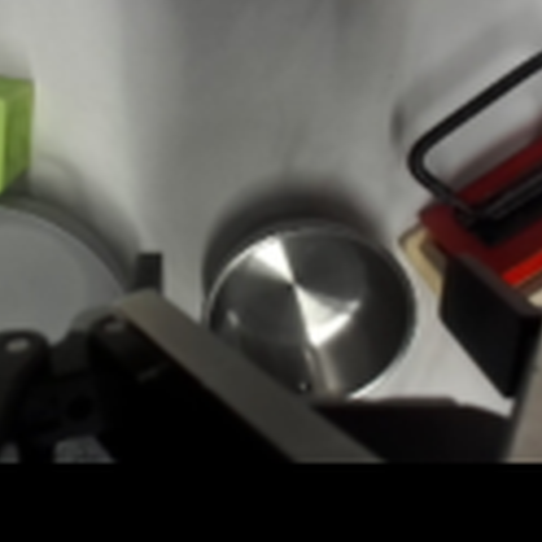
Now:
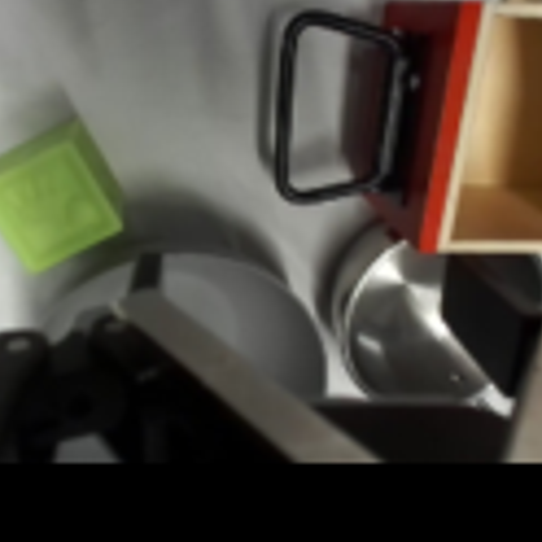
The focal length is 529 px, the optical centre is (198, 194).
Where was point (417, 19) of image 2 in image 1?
moved
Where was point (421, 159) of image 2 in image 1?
moved
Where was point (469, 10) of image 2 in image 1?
moved
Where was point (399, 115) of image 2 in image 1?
moved
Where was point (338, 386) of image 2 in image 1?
hidden
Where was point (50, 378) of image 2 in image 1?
on the gripper
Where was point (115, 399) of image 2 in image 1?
on the gripper
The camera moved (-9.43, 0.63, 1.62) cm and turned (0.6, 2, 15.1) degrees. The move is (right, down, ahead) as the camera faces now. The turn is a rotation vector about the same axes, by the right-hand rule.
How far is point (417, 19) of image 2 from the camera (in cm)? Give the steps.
Same point in image 1: it moved, so can't triangulate
Depth by eye ≈ 24.7 cm
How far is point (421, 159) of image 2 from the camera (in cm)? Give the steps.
Same point in image 1: it moved, so can't triangulate
Depth by eye ≈ 23.8 cm
